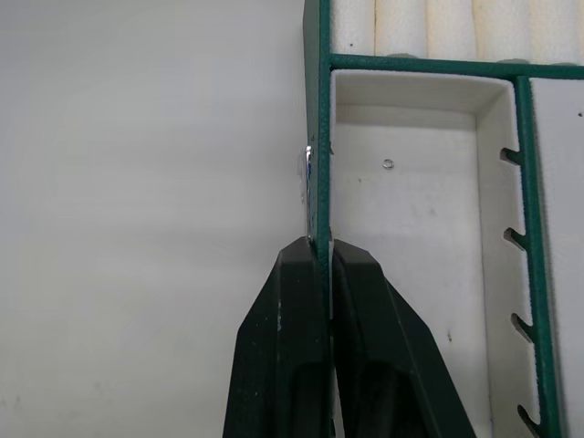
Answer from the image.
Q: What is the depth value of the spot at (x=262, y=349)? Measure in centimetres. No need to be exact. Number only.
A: 6
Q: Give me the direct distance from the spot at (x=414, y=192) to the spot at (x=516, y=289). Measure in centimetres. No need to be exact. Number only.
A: 4
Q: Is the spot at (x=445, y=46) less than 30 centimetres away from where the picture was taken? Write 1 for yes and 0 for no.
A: 1
